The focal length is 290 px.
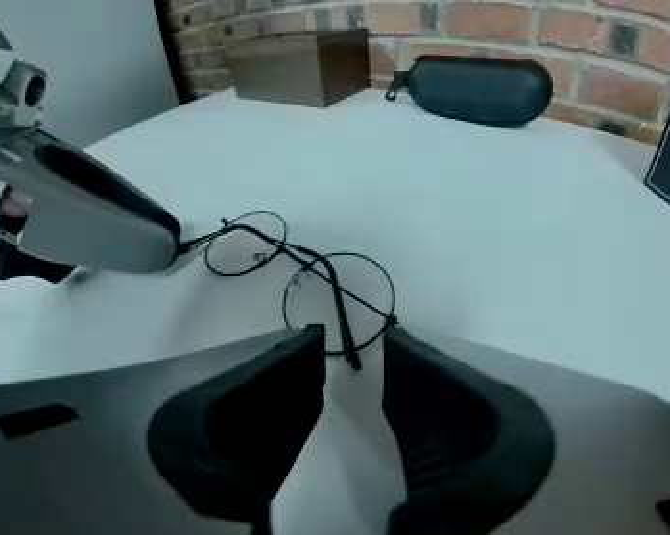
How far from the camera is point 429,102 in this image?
0.276 meters

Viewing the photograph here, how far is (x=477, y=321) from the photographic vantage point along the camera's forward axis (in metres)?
0.136

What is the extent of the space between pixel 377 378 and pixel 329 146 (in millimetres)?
217

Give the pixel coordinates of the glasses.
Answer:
(292,263)

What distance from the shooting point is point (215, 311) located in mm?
161

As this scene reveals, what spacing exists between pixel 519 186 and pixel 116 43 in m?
0.838

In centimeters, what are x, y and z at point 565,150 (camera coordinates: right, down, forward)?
(22.5, -10.1, 21.6)

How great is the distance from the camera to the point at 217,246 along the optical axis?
193 mm

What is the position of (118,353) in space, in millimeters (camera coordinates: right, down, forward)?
(-120, 55, 148)

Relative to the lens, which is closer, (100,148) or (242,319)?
(242,319)

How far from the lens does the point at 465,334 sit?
5.24 inches

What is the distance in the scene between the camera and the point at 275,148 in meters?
0.277

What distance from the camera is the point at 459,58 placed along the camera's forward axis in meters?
0.240

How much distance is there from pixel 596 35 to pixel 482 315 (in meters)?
0.346

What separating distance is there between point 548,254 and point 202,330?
20.1 centimetres

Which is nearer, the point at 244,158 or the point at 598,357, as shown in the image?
the point at 598,357

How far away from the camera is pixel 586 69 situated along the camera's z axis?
212 millimetres

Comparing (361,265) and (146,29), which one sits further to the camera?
(146,29)
